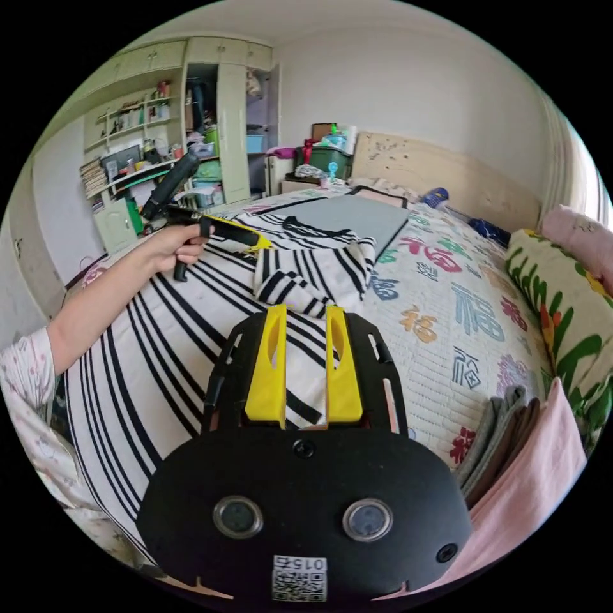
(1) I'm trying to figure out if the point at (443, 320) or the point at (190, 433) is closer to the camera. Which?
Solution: point at (190, 433)
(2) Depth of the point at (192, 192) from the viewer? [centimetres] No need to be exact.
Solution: 191
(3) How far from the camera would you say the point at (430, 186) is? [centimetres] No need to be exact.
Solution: 178
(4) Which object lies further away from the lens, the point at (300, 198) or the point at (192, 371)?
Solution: point at (300, 198)
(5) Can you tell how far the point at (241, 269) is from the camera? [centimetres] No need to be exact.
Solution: 47
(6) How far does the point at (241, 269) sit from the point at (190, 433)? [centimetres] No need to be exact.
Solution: 40
